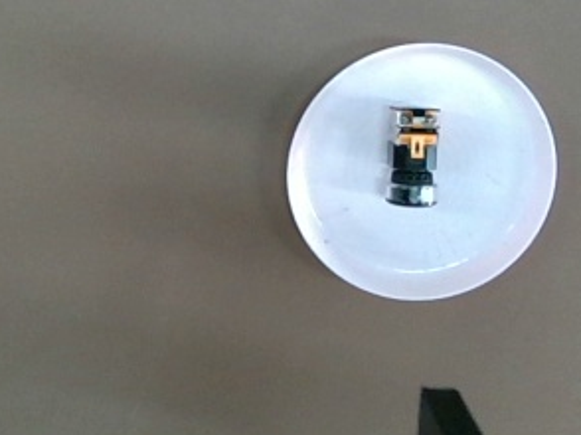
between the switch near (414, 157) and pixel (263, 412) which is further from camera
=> pixel (263, 412)
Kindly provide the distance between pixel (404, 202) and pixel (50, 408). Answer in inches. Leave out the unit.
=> 12.8
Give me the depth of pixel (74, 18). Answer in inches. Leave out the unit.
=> 20.2
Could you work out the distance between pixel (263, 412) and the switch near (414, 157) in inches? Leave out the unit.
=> 9.6
